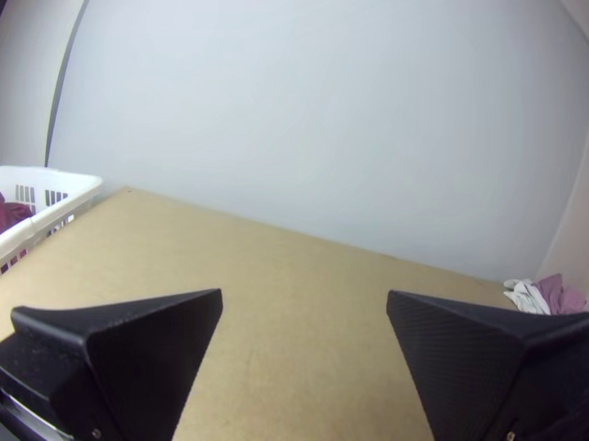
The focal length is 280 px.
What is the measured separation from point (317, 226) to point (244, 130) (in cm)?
30.0

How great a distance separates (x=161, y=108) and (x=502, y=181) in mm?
1002

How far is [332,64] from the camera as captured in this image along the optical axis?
584 mm

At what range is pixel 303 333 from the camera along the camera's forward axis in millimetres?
295

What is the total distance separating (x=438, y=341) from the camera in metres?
0.069

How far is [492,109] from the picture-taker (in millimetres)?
637

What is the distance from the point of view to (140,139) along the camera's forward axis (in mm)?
602

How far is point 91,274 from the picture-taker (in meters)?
0.254

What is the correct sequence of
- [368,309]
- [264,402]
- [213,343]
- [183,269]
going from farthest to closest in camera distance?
[368,309] → [183,269] → [213,343] → [264,402]

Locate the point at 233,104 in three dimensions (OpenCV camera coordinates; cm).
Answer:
(-14.1, -26.5, 60.0)

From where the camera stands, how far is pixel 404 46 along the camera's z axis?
22.59 inches

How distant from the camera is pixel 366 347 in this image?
300 mm

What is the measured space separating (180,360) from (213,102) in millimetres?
628

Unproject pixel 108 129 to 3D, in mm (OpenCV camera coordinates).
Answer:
(-479, -236, 584)

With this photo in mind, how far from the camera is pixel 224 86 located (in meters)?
0.584

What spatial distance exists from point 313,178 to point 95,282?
20.86 inches

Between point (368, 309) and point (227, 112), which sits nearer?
point (368, 309)

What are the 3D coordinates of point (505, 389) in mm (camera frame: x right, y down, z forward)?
(44, 36, 39)

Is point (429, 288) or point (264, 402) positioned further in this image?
point (429, 288)

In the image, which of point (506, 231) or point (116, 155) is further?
point (506, 231)

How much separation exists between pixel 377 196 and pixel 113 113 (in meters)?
0.718

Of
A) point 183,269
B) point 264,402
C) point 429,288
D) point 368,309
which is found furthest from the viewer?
point 429,288

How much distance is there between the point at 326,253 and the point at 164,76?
553mm
